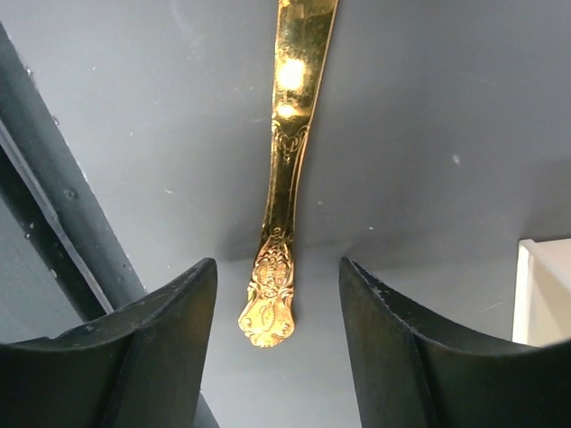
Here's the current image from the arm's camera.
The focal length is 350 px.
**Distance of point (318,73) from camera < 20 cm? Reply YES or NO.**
YES

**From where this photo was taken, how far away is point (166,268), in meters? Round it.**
~0.16 m

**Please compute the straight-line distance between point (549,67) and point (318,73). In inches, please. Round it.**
~3 in

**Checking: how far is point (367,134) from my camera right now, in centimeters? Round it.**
~13 cm

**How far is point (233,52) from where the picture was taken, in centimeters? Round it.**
~12 cm

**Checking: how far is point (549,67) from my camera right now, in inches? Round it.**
~4 in

